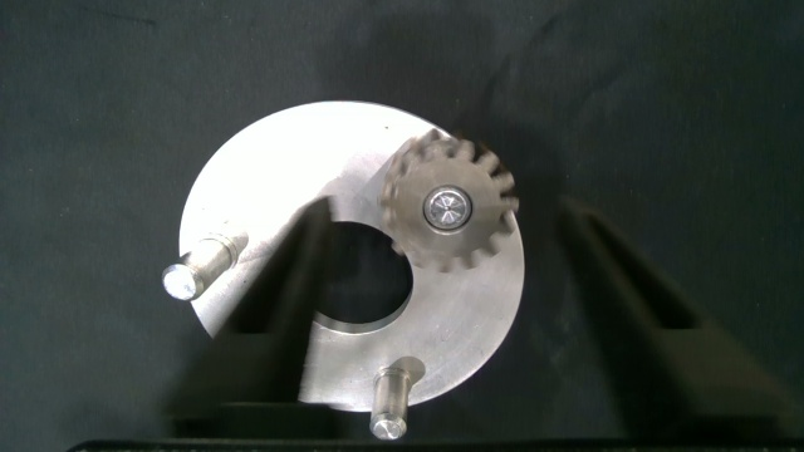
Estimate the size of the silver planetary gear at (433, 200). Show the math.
True size ≈ 3.8 cm
Opposite edges: (384, 184), (513, 227)
Size in pixels = sqrt((513 - 384)^2 + (227 - 184)^2) = 136 px
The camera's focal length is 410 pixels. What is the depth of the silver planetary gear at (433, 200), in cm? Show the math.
Depth = focal length * true size / size in pixels = 410 * 3.8 / 136 = 11.5 cm
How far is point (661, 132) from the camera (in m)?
0.144
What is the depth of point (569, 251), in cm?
11.7
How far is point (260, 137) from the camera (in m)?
0.143
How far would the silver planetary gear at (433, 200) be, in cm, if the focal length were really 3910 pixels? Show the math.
Depth = focal length * true size / size in pixels = 3910 * 3.8 / 136 = 109.2 cm
